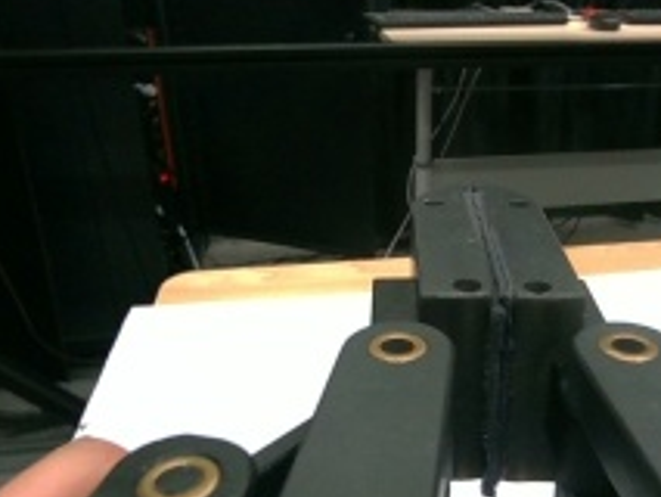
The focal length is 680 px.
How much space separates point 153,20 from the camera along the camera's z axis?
202.3cm

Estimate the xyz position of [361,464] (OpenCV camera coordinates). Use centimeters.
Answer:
(0.3, 1.9, 6.0)

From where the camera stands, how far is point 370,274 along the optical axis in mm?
537

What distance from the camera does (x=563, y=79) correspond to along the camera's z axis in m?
2.158

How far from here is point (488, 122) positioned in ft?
7.367

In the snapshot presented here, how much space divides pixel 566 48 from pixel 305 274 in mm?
842

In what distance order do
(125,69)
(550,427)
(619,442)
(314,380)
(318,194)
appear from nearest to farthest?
1. (619,442)
2. (550,427)
3. (314,380)
4. (125,69)
5. (318,194)

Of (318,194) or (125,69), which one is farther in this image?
(318,194)

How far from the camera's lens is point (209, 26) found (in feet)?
6.607

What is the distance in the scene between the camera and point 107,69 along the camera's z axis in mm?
1117

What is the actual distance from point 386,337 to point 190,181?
220.3cm

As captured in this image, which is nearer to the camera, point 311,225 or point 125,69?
point 125,69

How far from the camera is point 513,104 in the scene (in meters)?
2.217

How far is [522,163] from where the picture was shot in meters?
1.886

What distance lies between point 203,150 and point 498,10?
100.7 cm

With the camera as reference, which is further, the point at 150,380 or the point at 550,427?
the point at 150,380

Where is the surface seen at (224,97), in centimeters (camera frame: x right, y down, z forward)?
(-30.7, -45.0, 210.1)

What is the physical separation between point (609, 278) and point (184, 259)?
1.625m

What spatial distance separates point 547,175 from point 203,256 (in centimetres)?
111.7

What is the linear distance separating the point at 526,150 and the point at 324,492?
2.338 metres

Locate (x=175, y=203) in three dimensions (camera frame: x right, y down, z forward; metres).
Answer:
(-0.472, -0.138, 2.188)

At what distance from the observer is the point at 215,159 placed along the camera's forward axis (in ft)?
7.169

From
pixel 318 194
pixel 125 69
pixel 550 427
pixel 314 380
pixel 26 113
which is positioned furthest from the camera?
pixel 318 194
